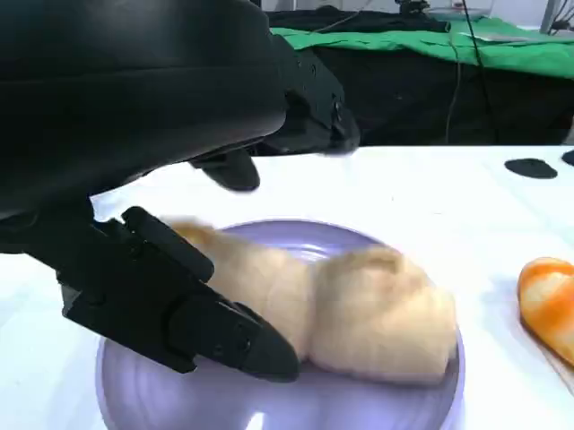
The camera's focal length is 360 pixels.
Compare pixel (390, 365) with pixel (549, 239): which one is closer to the camera? Pixel (390, 365).
what depth is pixel (544, 187) at
No need to be exact. 374 mm.
Quick one: depth of pixel (465, 30)? No need to be exact. 908 mm.
Guess how far pixel (516, 334) is from the lens. No need to be exact. 214 mm.
How far away does pixel (413, 95) sit from the point where this was shot? No need to be exact. 719 mm.
